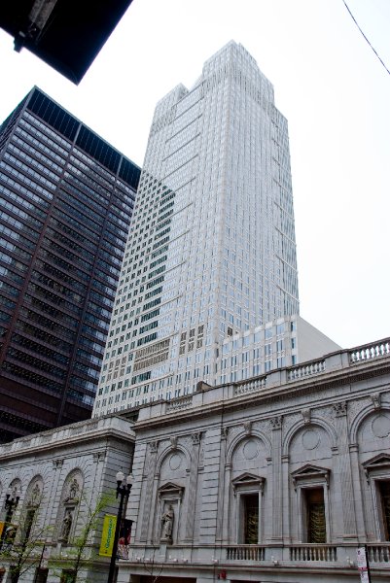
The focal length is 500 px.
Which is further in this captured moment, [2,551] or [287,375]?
[2,551]

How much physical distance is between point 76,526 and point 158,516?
30.4ft

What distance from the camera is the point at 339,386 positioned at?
87.1 ft

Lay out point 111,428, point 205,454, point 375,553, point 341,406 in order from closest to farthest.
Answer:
point 375,553
point 341,406
point 205,454
point 111,428

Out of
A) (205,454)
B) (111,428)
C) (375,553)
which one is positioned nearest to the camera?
(375,553)

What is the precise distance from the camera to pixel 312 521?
25344mm

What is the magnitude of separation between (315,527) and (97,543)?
17.7 meters

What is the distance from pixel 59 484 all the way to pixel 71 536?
17.5ft

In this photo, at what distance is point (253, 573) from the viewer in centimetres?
2519

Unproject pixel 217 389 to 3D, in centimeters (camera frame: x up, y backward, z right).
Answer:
(-636, -3275, 146)

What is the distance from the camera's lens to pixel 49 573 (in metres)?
37.1

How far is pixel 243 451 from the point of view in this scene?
29.7 m

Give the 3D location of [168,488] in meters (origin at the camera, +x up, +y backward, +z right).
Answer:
(-12.61, -32.22, -1.68)

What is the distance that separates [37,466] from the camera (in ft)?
149

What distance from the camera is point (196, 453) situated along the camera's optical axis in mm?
31734

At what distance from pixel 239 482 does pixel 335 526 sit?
6397 millimetres

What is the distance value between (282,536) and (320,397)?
725cm

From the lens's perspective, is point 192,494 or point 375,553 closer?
point 375,553

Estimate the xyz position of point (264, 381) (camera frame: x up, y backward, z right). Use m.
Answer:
(-5.52, -30.89, 4.24)

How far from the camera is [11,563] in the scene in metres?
40.9

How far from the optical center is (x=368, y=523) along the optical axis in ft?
74.6

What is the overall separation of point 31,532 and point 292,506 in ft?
82.3

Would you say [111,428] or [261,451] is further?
[111,428]
